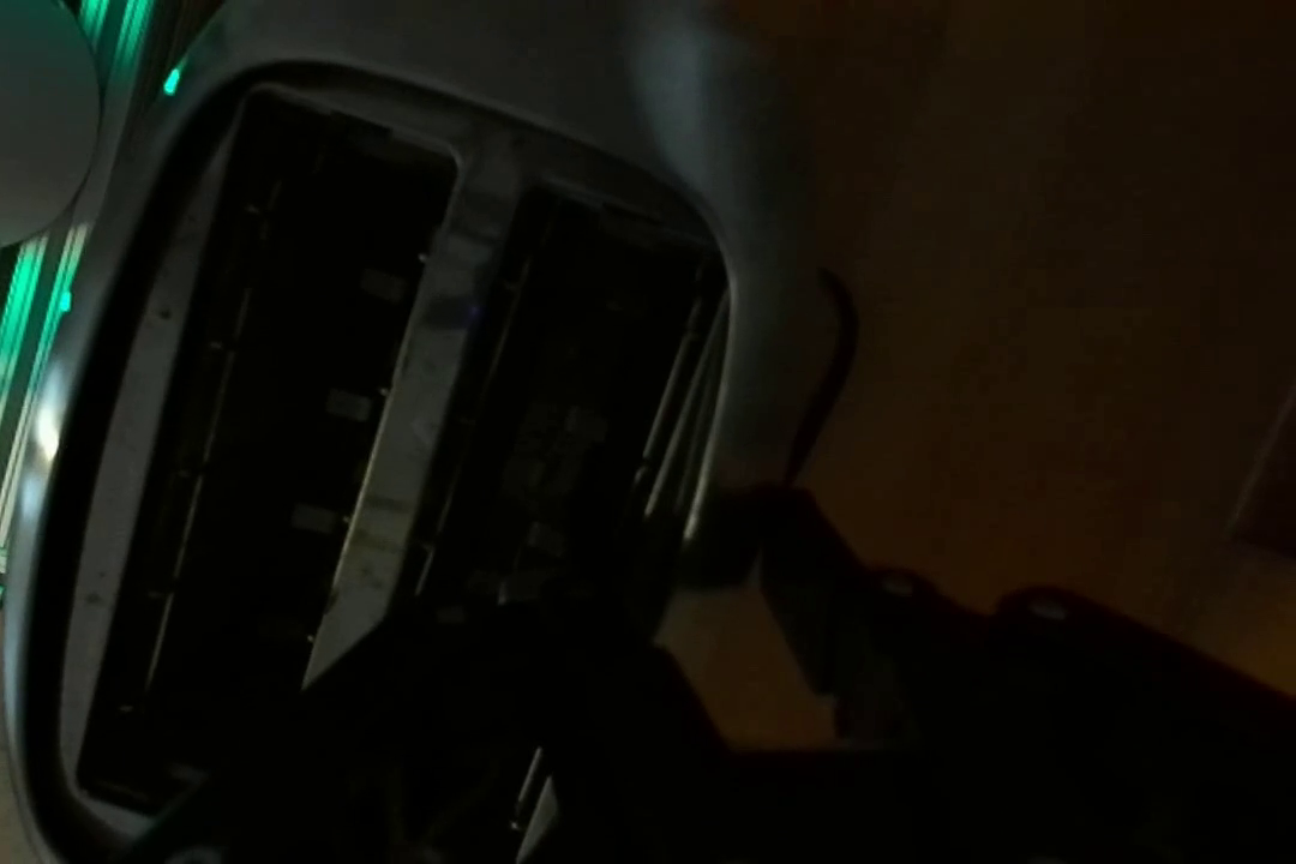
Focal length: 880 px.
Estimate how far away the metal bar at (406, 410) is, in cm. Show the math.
Real size: about 1.1 cm
Edge pixels: (386, 404), (443, 422)
Size in the image = sqrt((443 - 386)^2 + (422 - 404)^2) = 60 px
Distance = focal length * real size / size in the image = 880 * 1.1 / 60 = 16.1 cm
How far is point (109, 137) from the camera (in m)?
0.428
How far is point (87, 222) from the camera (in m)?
0.434
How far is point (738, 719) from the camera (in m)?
0.342
